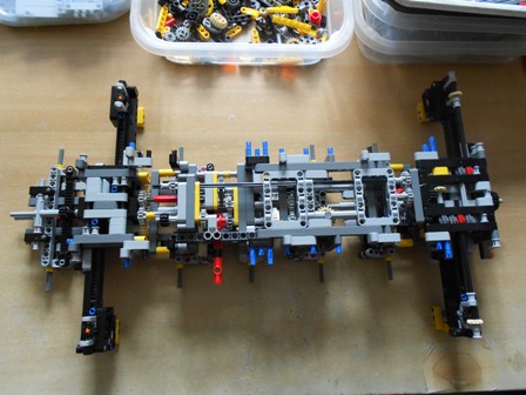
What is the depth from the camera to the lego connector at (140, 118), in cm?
45.6
